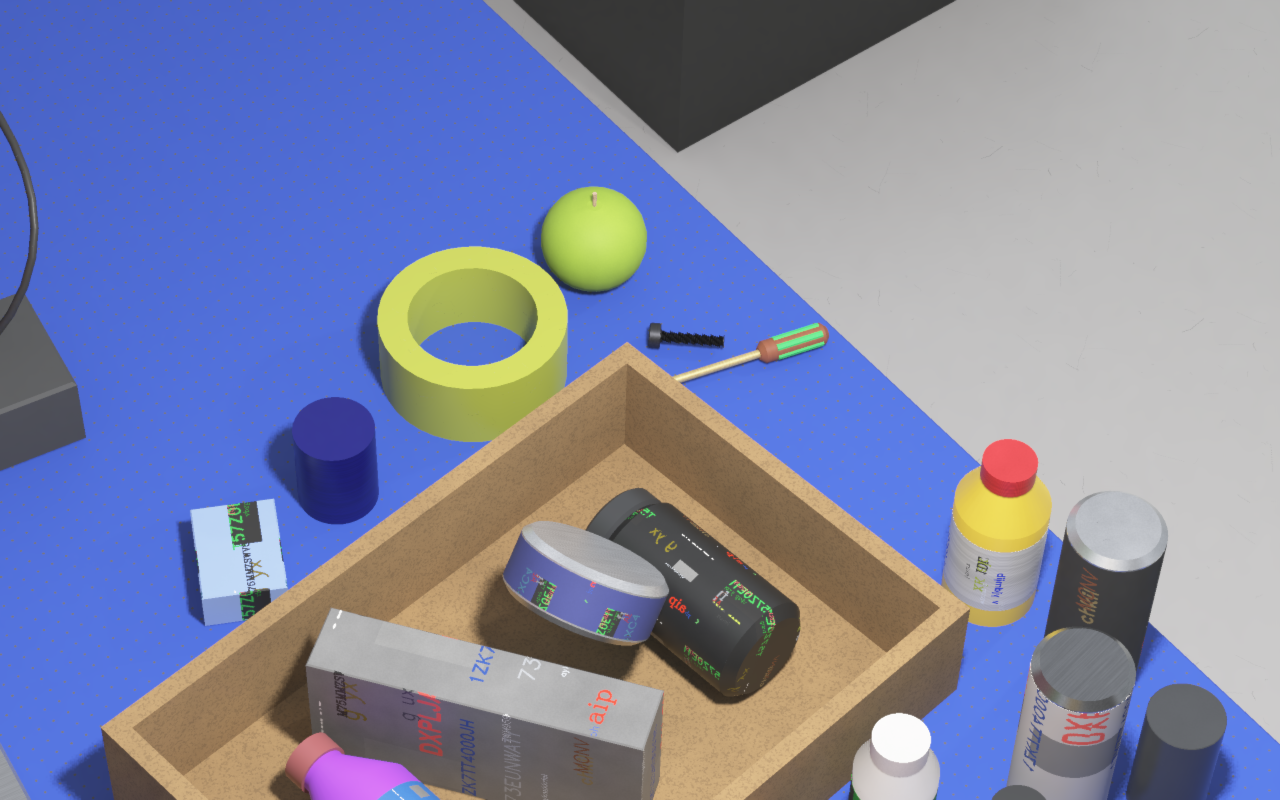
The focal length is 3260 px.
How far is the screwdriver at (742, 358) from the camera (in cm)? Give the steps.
True size ≈ 9.6 cm
Edge pixels: (676, 379), (827, 331)
Apparent size = √((827 - 676)² + (379 - 331)²) = 158 px
Depth = focal length · true size / apparent size = 3260 · 9.6 / 158 = 198.1 cm
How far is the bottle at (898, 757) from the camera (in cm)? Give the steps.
True size ≈ 4.1 cm
Edge pixels: (855, 757), (935, 757)
Apparent size = 935 - 855 = 80 px
Depth = focal length · true size / apparent size = 3260 · 4.1 / 80 = 167.1 cm
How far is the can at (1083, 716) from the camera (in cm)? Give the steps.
True size ≈ 5.1 cm
Edge pixels: (1023, 702), (1123, 726)
Apparent size = √((1123 - 1023)² + (726 - 702)²) = 103 px
Depth = focal length · true size / apparent size = 3260 · 5.1 / 103 = 161.4 cm
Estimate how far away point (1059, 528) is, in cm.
288.6
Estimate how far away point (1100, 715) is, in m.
1.631
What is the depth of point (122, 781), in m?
1.698
